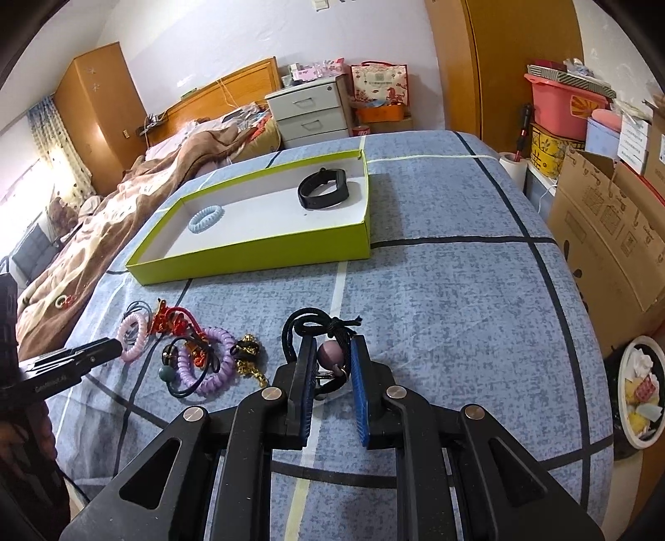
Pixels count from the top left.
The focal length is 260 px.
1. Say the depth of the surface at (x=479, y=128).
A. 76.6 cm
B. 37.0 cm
A. 76.6 cm
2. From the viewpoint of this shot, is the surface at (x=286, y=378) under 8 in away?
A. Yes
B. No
A. Yes
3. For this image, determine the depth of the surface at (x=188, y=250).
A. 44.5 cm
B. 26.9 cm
B. 26.9 cm
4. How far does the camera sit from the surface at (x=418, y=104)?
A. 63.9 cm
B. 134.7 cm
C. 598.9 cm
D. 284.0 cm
B. 134.7 cm
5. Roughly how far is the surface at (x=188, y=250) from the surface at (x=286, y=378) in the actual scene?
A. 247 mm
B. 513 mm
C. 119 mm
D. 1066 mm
A. 247 mm
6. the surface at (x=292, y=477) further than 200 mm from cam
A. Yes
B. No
B. No
